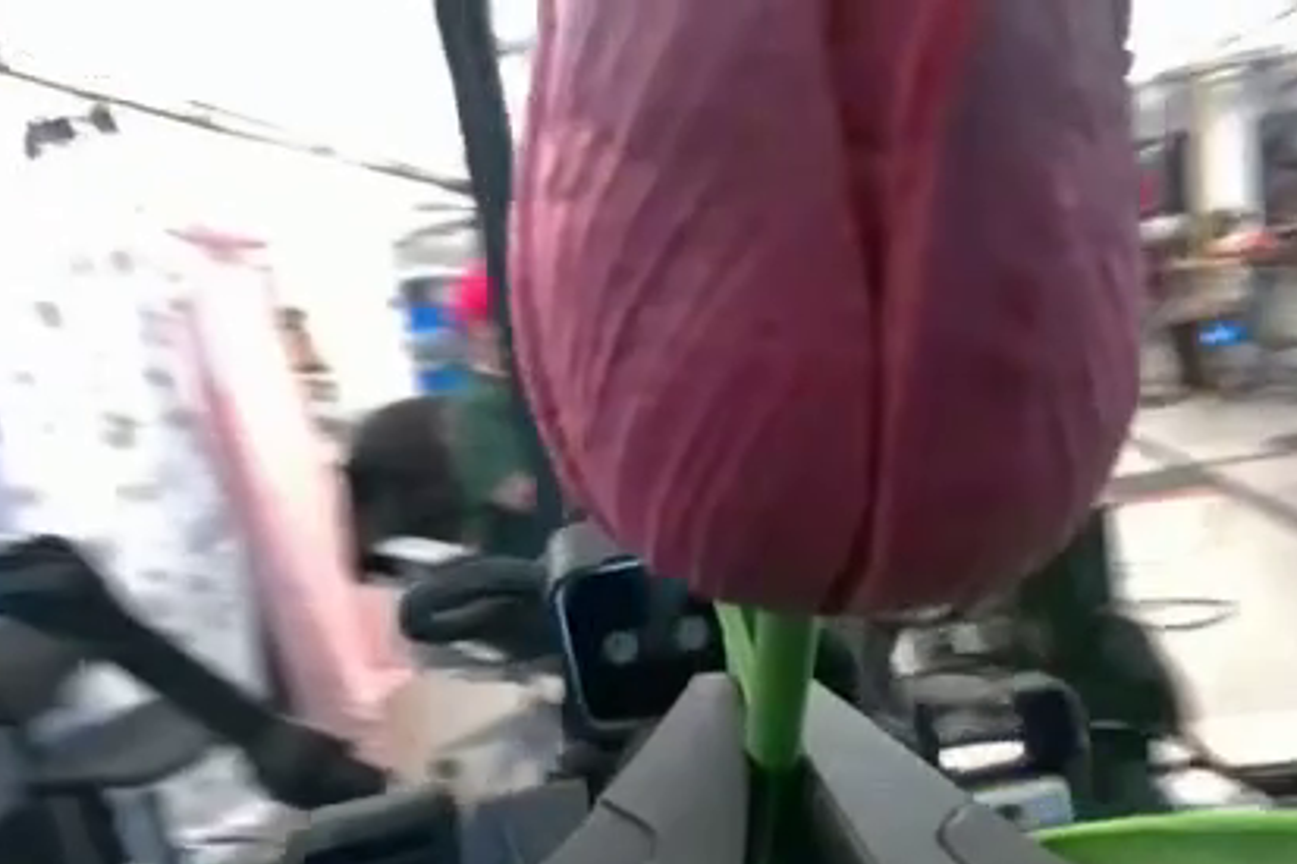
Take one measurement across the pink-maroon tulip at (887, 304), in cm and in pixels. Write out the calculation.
Real span ≈ 4.9 cm
Endpoints: (516, 304), (1138, 304)
Span in the image = 1138 − 516 = 622 px
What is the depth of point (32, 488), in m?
2.409
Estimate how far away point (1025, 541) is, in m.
0.082
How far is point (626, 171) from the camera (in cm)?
7.4
